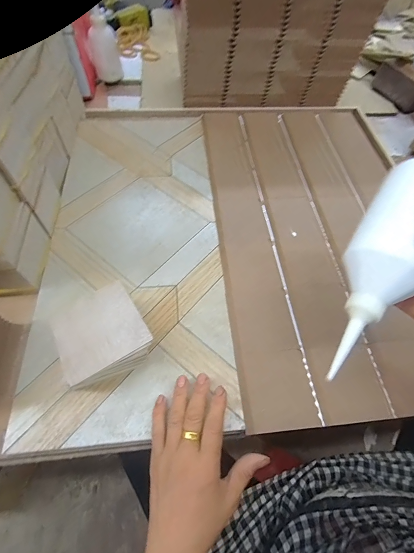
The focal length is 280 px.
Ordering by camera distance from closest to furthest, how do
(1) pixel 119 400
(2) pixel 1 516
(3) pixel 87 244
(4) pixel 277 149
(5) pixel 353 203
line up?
(1) pixel 119 400, (3) pixel 87 244, (5) pixel 353 203, (4) pixel 277 149, (2) pixel 1 516

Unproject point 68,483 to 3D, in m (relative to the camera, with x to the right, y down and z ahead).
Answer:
(-0.399, 0.597, 0.813)

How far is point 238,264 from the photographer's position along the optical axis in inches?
16.34

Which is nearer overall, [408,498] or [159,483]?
[159,483]

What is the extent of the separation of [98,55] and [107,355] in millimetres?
668

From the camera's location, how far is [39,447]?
290 millimetres

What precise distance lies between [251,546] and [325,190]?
1.739ft

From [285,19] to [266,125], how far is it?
16.8 centimetres

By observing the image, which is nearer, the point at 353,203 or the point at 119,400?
the point at 119,400

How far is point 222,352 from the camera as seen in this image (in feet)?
1.157

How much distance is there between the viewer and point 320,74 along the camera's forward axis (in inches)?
22.34

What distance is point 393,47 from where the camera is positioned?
2.503 ft

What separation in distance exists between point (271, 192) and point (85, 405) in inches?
16.57

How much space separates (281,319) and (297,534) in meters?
0.241

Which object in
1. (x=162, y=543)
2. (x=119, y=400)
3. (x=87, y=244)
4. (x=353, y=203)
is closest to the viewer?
(x=162, y=543)

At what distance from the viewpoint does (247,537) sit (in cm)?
33.8

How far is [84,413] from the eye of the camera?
311 millimetres

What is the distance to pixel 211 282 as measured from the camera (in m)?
0.402

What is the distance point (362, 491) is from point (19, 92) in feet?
2.185

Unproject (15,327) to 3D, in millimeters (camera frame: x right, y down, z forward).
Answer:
(-242, 64, 356)

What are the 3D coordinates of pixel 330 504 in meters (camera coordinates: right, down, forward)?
(0.150, 0.276, 0.341)

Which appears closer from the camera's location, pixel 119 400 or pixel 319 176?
pixel 119 400

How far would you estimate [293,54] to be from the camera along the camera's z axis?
1.753ft
